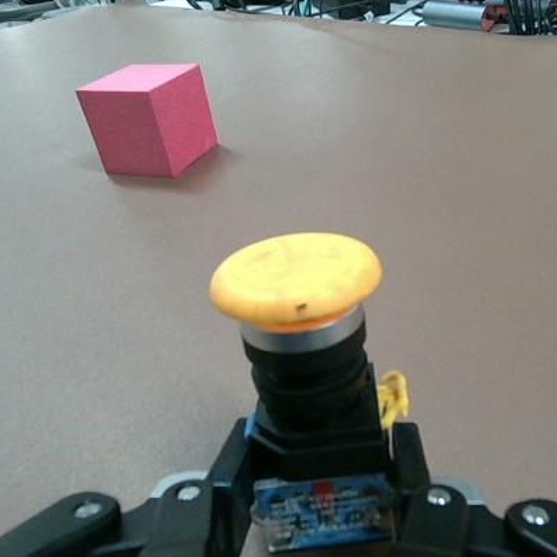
### Edge to edge, how wide is the red cube at pixel (148,116), in m? Roughly is fine.
0.08

